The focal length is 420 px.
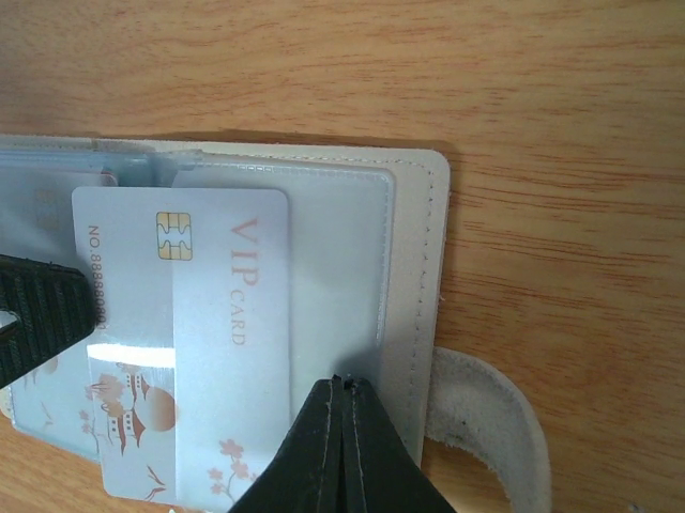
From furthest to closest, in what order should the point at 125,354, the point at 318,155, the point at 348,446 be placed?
the point at 125,354 → the point at 318,155 → the point at 348,446

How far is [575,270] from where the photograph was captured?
7.7 centimetres

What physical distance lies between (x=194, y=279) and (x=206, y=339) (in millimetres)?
15

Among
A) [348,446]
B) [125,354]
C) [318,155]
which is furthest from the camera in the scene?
[125,354]

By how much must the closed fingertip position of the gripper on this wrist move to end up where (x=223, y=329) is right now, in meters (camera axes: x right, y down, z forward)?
(-0.028, -0.016, 0.003)

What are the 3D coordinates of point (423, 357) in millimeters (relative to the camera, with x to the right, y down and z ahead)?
(17, 21, 86)

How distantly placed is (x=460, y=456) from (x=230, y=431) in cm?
5.5

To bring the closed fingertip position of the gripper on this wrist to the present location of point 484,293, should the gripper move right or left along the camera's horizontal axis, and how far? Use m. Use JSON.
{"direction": "right", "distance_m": 0.029}

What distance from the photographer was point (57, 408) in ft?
0.418

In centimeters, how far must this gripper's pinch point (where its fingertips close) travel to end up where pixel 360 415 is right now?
2.1

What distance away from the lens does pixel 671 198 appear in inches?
2.75

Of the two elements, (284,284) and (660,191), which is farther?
(284,284)

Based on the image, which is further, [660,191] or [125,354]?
[125,354]

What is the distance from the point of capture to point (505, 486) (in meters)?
0.087

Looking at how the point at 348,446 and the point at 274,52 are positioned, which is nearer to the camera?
the point at 348,446

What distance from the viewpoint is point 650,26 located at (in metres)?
0.068

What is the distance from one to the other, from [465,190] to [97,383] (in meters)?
0.108

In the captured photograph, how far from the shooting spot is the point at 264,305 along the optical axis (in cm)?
9.5

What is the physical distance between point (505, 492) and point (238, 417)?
6.2 centimetres

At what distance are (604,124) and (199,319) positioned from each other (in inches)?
3.62

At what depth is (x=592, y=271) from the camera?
0.076 metres

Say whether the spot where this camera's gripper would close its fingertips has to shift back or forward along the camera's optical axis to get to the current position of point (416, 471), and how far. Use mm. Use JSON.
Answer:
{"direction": "back", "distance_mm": 38}

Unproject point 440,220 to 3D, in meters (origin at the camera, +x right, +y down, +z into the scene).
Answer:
(0.020, -0.006, 0.082)

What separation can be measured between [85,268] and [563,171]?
11.2 cm

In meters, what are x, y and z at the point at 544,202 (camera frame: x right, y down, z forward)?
(0.038, -0.009, 0.078)

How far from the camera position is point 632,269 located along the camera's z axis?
0.074 m

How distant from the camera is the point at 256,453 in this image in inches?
4.05
